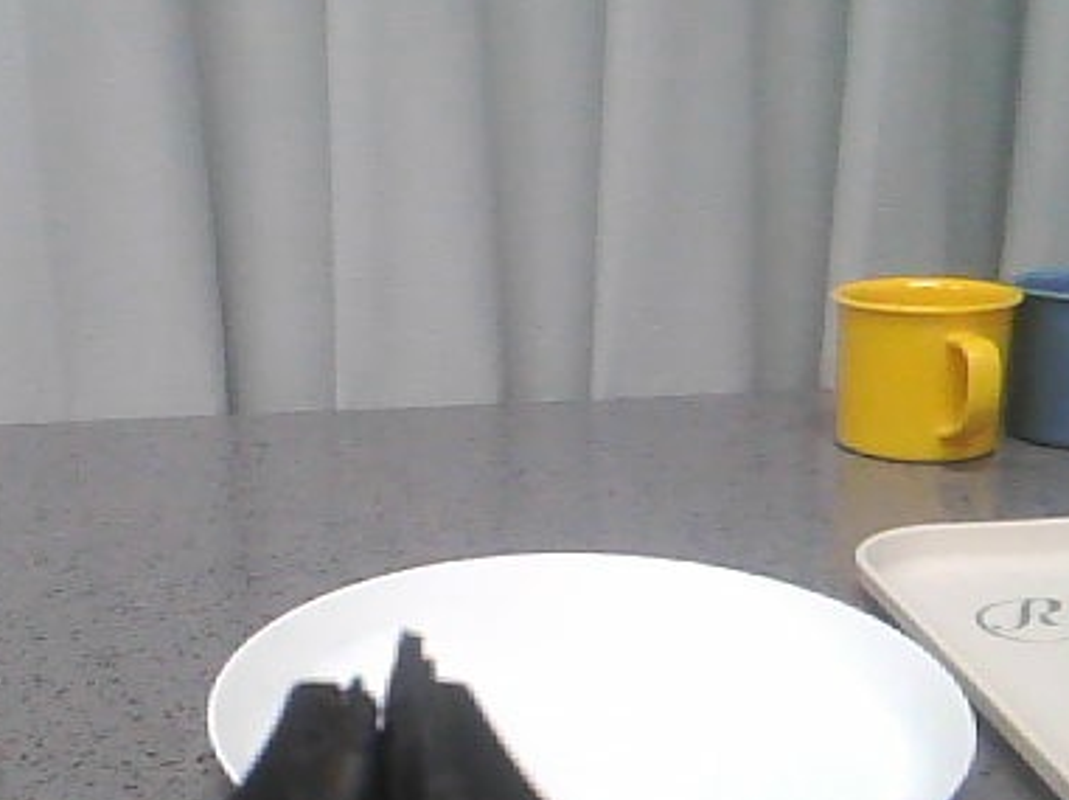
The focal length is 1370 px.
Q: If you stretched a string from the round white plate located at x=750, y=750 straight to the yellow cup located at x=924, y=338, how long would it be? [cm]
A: Straight line: 27.8 cm.
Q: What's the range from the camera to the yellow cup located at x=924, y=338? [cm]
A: About 56.7 cm.
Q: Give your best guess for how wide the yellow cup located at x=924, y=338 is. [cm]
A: Roughly 7.2 cm.
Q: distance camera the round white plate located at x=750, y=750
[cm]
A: The camera is 35.4 cm from the round white plate located at x=750, y=750.
